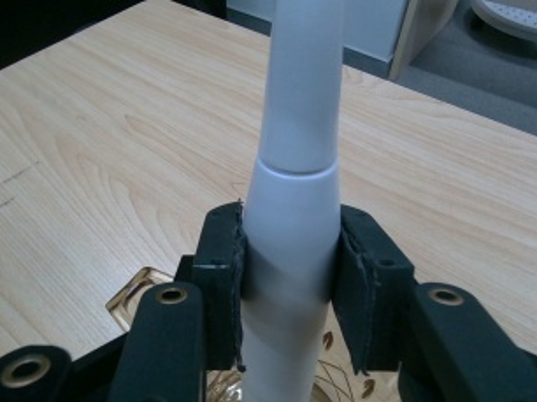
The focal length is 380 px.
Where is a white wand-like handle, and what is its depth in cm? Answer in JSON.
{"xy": [292, 206], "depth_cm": 8.1}
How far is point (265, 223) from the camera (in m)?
0.085
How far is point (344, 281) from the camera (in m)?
0.088
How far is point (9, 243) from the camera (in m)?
0.251
